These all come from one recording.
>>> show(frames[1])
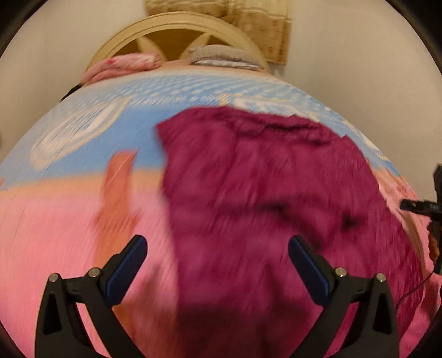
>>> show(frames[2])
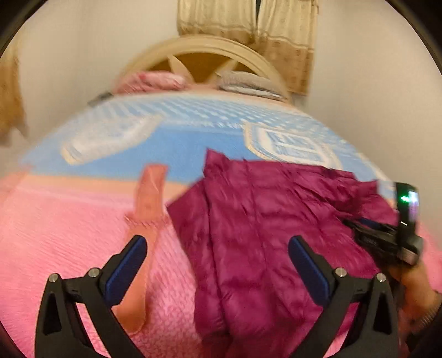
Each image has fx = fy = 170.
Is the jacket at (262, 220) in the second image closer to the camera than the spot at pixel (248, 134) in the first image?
yes
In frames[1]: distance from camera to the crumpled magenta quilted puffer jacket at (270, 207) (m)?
about 0.185 metres
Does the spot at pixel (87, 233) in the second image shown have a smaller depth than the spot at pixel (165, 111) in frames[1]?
yes
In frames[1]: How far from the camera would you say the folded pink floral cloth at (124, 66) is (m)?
about 0.771 metres
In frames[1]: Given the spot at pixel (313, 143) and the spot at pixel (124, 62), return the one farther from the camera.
the spot at pixel (124, 62)
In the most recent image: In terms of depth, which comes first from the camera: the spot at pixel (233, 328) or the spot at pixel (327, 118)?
the spot at pixel (233, 328)
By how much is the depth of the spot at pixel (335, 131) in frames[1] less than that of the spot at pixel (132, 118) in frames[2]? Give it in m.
0.087 metres
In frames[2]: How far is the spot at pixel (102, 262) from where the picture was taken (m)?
about 0.155 metres
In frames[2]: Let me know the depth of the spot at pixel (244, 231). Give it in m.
about 0.189 metres
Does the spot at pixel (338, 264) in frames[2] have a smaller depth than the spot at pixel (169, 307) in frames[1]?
no
